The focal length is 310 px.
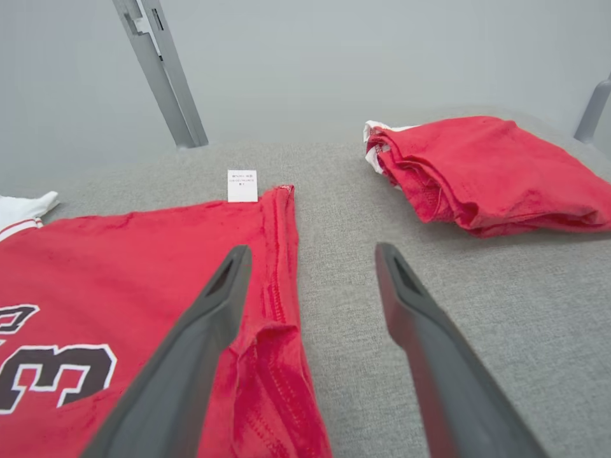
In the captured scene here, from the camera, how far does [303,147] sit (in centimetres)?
37.5

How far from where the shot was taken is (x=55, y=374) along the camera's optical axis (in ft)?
0.614

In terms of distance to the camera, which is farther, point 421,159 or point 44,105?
point 44,105

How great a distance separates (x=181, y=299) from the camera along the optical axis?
0.217 metres

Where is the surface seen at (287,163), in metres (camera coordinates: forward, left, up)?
(0.346, 0.019, 0.073)

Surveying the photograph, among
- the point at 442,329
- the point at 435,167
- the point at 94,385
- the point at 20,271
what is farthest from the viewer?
the point at 20,271

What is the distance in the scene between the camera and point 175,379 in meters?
0.062

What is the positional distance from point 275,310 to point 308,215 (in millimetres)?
100

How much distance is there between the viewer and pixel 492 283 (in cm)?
20.8

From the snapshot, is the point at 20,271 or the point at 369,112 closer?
the point at 20,271

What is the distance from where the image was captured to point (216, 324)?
78mm

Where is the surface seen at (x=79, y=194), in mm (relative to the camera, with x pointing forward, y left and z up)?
(349, 259, 39)

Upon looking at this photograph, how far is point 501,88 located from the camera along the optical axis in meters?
0.709

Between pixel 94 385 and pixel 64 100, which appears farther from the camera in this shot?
pixel 64 100

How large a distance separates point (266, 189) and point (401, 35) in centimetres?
52.1

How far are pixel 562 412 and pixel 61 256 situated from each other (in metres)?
0.361

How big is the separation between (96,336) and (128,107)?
612 mm

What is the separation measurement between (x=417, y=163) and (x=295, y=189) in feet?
0.379

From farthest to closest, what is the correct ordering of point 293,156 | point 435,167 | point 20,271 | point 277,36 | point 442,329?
point 277,36
point 293,156
point 20,271
point 435,167
point 442,329

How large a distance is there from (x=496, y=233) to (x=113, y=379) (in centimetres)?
27.3

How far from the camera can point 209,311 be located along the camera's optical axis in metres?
0.079

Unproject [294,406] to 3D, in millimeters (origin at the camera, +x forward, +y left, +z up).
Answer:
(151, 5, -86)

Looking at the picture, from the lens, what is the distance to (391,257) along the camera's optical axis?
0.099 meters
